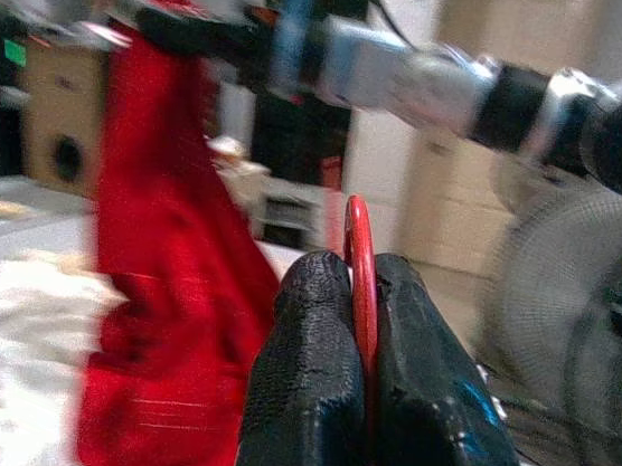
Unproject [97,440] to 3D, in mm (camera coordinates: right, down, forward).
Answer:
(-150, 146, 314)

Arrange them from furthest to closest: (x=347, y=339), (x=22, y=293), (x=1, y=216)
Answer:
(x=1, y=216)
(x=22, y=293)
(x=347, y=339)

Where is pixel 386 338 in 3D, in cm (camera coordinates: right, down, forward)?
(1.1, 1.6, 6.7)

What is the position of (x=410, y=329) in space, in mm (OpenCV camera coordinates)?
(15, 14, 67)

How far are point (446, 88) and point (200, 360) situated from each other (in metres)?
0.27

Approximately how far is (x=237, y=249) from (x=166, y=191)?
0.07m

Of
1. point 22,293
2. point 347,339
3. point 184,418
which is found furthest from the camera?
point 22,293

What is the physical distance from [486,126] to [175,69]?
0.763ft

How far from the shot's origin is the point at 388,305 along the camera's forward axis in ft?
0.24

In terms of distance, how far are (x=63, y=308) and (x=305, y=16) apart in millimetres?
371

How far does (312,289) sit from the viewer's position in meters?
0.07

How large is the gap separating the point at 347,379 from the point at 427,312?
2.0 centimetres

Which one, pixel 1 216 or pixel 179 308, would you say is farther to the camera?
pixel 1 216

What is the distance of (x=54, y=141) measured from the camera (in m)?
0.98

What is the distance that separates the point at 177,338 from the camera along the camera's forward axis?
32.9cm

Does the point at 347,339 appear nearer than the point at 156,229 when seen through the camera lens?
Yes

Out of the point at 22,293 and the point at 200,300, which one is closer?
the point at 200,300

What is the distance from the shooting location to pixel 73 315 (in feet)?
1.48

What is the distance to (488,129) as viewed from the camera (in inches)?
12.92

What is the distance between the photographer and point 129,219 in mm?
334

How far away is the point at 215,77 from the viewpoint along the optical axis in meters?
0.36

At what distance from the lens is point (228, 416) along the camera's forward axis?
31.8 centimetres
